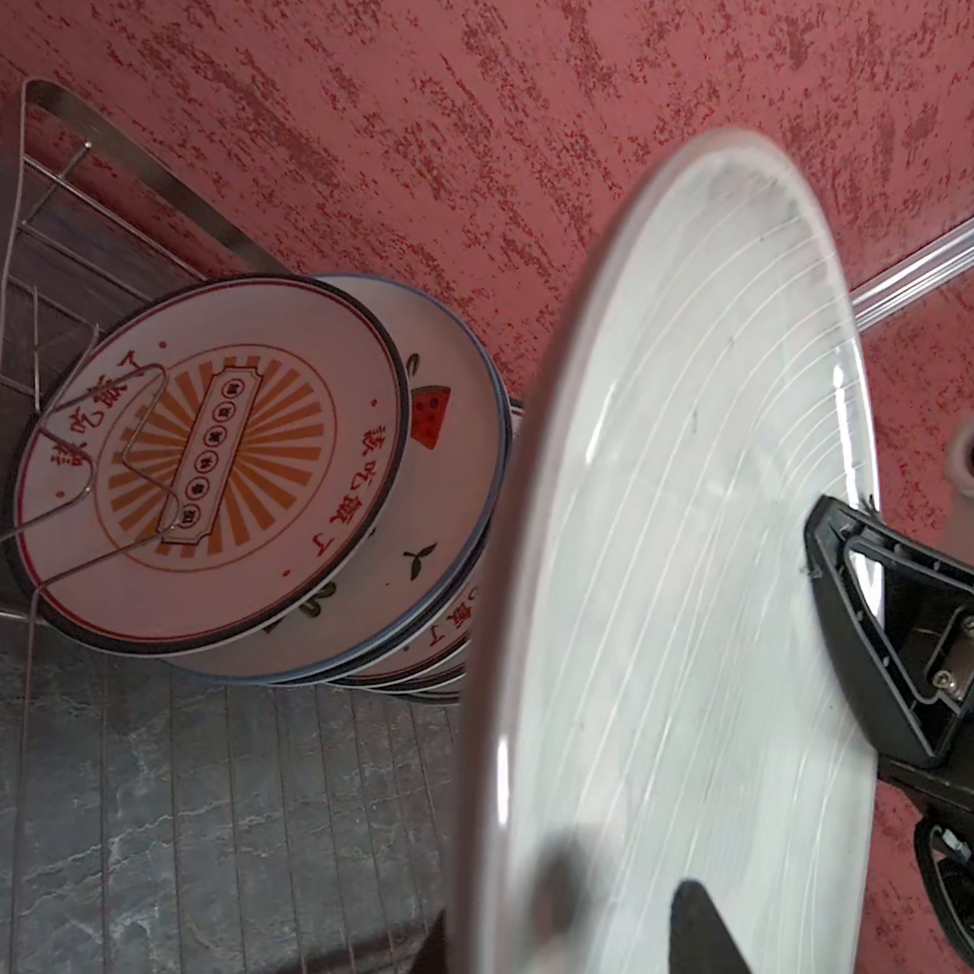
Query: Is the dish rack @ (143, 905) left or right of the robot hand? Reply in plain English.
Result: The side of the gripper that the dish rack @ (143, 905) is on is the left.
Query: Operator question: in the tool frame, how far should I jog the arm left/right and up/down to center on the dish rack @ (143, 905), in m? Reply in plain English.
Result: To line the gripper up with the dish rack @ (143, 905) in its own frame, it should move 0.182 m to the left and 0.170 m down.
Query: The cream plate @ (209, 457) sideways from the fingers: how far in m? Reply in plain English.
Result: The side-to-side move that centers the gripper on the cream plate @ (209, 457) is 0.163 m to the left.
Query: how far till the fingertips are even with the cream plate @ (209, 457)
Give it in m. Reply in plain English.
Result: Only counting the approach direction, the cream plate @ (209, 457) is forward of the fingertip plane by 0.229 m.
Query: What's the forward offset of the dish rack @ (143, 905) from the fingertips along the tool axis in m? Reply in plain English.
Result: Projected onto the approach axis, the distance from the fingertips to the dish rack @ (143, 905) comes to 0.130 m.
